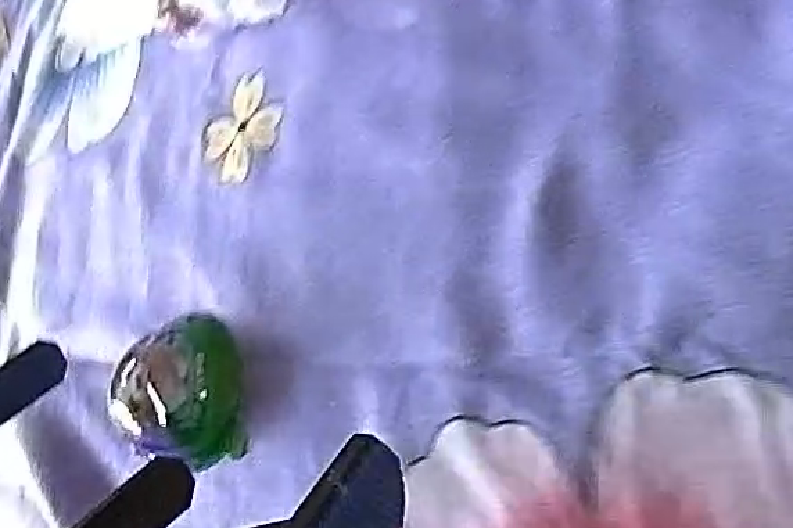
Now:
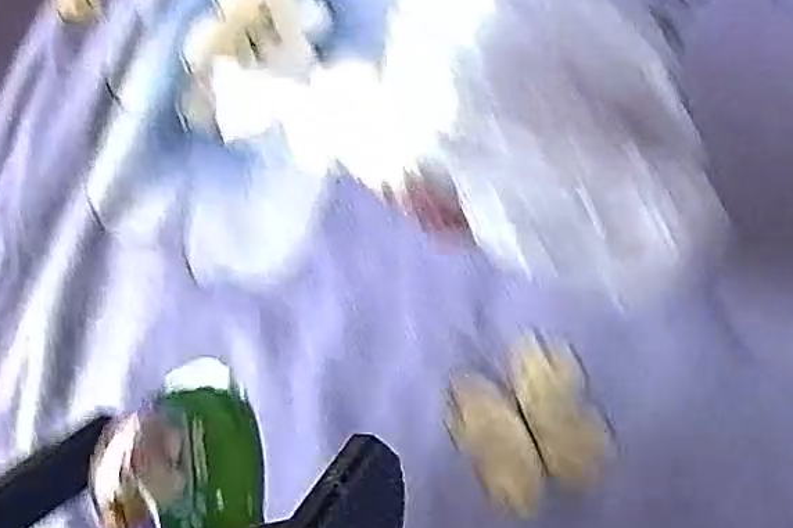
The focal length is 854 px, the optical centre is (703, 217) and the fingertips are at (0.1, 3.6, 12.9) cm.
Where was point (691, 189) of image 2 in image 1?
out of view
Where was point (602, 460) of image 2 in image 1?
[276, 122]
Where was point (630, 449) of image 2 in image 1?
[291, 109]
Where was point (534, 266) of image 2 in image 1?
[224, 16]
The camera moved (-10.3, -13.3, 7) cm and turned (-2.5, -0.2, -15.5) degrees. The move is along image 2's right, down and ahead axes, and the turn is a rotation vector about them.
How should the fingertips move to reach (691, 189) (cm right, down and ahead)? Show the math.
Same point in image 1: out of view, so can't triangulate
Estimated depth ≈ 16.8 cm
Right of the camera = (x - centre x) * depth / focal length = (691 - 703) * 16.8 / 854 = -0.2 cm
Down from the camera = (y - centre y) * depth / focal length = (189 - 217) * 16.8 / 854 = -0.6 cm
From the fingertips = (right, down, depth) - fingertips = (-0.2, -0.6, 16.8) - (0.1, 3.6, 12.9) = (-0.3, -4.2, 3.9) cm
Between the fingers? no
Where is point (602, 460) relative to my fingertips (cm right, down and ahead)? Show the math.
Same point in image 1: (276, 122)
Lens distortion: too large to triangulate
Estimated depth ≈ 18.6 cm
Right of the camera ≈ -2.3 cm
Down from the camera ≈ 5.5 cm
From the fingertips = (right, down, depth) - fingertips = (-2.3, 5.5, 18.6) - (0.1, 3.6, 12.9) = (-2.4, 1.9, 5.7) cm
Between the fingers? no
